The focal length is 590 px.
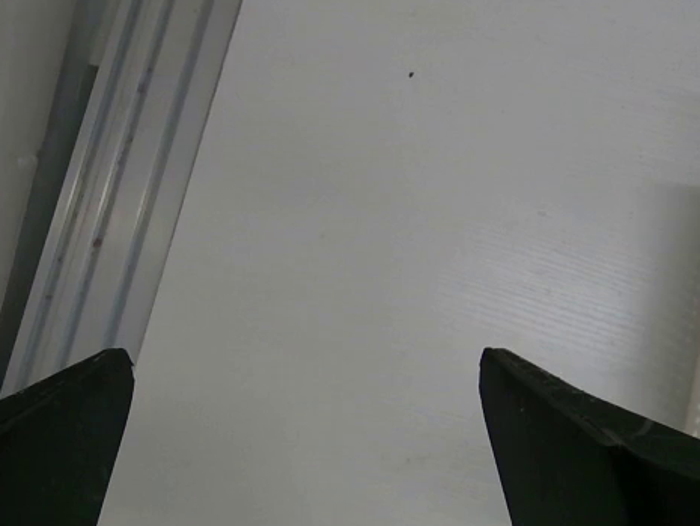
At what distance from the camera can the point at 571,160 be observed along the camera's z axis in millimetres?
425

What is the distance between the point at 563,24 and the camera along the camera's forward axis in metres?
0.441

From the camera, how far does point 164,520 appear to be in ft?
1.265

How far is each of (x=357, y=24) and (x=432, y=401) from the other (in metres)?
0.275

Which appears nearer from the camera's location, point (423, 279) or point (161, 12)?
point (423, 279)

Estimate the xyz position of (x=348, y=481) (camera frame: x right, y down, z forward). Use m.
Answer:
(-0.001, 0.148, 0.391)

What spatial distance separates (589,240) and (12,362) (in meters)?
0.431

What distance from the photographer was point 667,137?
0.429 m

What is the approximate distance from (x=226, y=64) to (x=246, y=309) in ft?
0.592

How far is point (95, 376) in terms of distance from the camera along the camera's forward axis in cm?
12.6

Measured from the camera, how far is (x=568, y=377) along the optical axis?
40.3cm

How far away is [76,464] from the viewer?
0.114 m

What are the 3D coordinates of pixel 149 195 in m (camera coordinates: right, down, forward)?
(-0.149, -0.050, 0.435)

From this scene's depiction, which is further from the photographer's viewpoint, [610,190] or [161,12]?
[161,12]

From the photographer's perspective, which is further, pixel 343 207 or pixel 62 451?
pixel 343 207

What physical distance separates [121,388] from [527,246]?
330 mm

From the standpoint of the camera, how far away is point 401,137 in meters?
0.427

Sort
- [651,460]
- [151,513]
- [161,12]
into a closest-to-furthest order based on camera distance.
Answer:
[651,460] → [151,513] → [161,12]

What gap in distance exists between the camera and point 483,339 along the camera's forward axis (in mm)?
406

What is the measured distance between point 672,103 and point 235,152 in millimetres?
313

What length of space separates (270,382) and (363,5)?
281 mm

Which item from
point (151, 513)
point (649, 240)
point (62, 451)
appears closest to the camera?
point (62, 451)

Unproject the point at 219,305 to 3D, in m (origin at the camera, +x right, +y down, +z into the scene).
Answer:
(-0.092, 0.030, 0.408)
